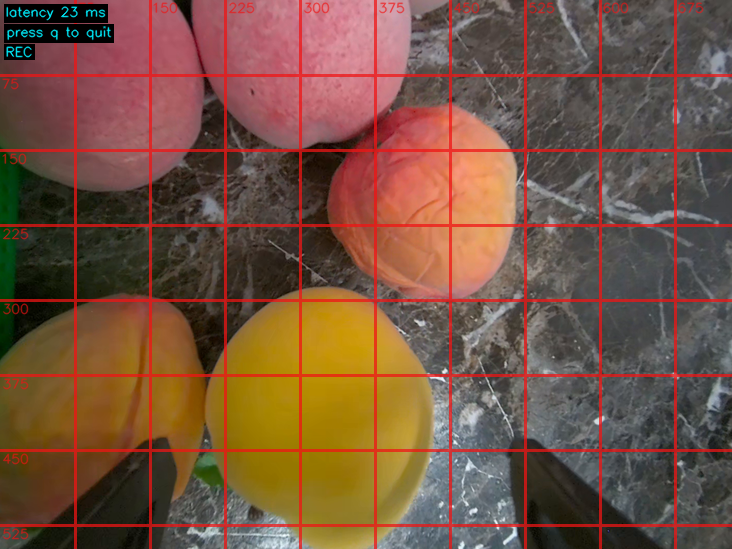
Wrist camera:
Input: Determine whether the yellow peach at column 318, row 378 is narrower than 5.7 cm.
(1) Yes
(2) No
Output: 2
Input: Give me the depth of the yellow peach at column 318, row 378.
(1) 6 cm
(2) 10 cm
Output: 2
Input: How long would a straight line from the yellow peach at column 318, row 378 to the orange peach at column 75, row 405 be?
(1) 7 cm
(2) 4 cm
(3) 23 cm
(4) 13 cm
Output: 1
